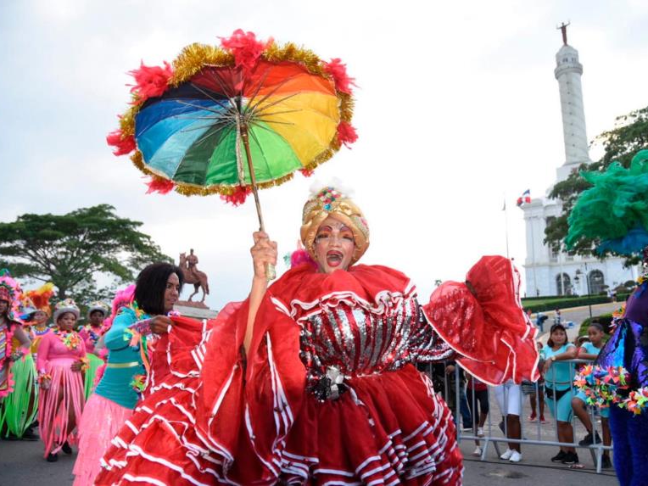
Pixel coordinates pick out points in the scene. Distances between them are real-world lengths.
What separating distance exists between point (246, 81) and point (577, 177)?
25.6m

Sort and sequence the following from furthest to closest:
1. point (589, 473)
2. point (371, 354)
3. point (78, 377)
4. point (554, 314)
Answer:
point (554, 314), point (78, 377), point (589, 473), point (371, 354)

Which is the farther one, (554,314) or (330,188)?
(554,314)

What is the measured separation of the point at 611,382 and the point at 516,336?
1494mm

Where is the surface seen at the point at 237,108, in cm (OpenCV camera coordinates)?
(-47, -72, 301)

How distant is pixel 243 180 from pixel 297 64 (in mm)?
767

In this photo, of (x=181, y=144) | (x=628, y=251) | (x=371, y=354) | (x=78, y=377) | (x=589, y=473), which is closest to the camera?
(x=371, y=354)

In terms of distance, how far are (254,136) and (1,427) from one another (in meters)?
7.67

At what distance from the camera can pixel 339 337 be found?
2.58 m

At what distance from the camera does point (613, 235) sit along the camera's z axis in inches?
170

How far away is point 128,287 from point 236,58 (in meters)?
3.33

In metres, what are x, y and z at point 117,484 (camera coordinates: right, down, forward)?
(-0.83, 0.97, 2.26)

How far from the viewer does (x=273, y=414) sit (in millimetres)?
2201

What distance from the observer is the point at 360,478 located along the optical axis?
231 centimetres

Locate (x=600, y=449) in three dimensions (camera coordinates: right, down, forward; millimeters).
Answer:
(2817, 2105, 5590)

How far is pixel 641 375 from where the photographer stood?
11.9 ft

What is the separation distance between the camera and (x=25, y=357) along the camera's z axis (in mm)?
9180

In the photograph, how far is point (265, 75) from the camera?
2.88 metres

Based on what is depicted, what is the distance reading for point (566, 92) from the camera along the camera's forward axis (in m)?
72.8

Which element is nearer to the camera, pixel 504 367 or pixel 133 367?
pixel 504 367

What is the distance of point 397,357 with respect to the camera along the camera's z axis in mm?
2748

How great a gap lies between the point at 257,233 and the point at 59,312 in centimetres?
722

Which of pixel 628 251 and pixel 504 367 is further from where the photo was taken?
pixel 628 251
